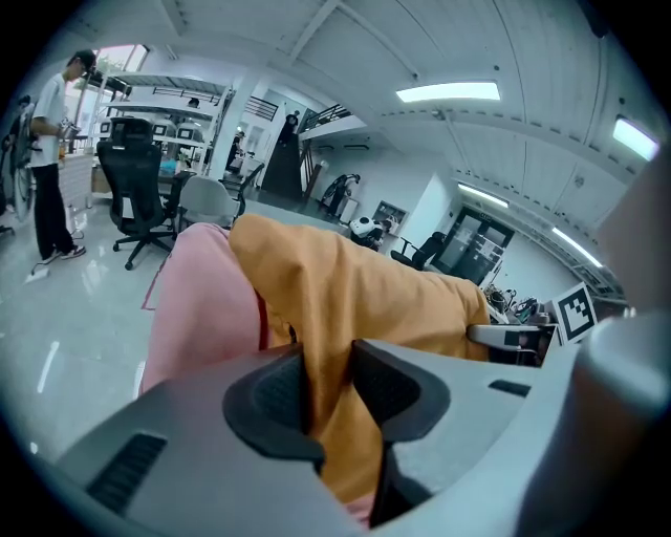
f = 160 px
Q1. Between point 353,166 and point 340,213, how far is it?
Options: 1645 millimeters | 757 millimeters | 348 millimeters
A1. 1645 millimeters

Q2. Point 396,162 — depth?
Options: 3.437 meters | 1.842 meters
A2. 3.437 meters

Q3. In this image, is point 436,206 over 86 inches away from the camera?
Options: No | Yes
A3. Yes

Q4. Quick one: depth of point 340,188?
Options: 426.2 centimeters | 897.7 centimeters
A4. 426.2 centimeters

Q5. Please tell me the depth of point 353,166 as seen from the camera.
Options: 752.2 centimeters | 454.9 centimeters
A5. 454.9 centimeters

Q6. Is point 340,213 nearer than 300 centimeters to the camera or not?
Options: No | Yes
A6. No

